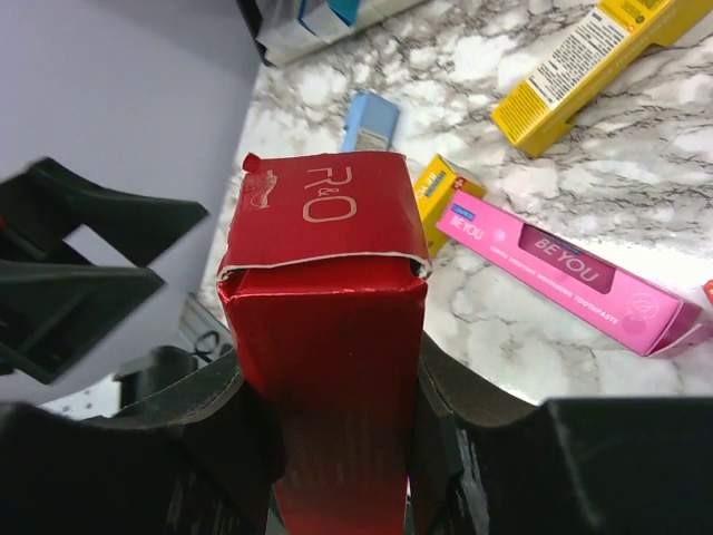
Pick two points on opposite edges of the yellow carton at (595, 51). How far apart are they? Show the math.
Physical size ≈ 3.9 cm
Edges: (575, 27), (616, 76)
Size in pixels = √((616 − 575)² + (76 − 27)²) = 64 px
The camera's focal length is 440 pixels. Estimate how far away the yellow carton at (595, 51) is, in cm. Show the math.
Depth = focal length × physical size / size in pixels = 440 × 3.9 / 64 = 26.8 cm
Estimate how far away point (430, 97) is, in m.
0.403
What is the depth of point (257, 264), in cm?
7.3
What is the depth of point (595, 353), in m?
0.260
